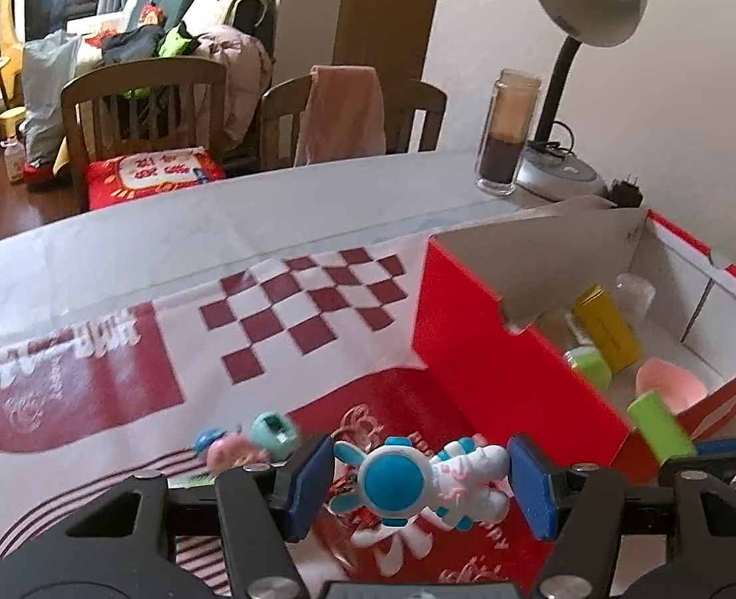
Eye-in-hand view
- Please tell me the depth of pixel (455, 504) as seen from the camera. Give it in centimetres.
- 13 centimetres
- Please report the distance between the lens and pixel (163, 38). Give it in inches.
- 67 inches
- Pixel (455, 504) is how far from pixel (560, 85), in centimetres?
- 75 centimetres
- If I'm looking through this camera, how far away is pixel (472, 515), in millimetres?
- 136 millimetres
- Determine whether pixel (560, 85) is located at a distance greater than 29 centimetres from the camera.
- Yes
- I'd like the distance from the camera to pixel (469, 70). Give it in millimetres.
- 1113 millimetres
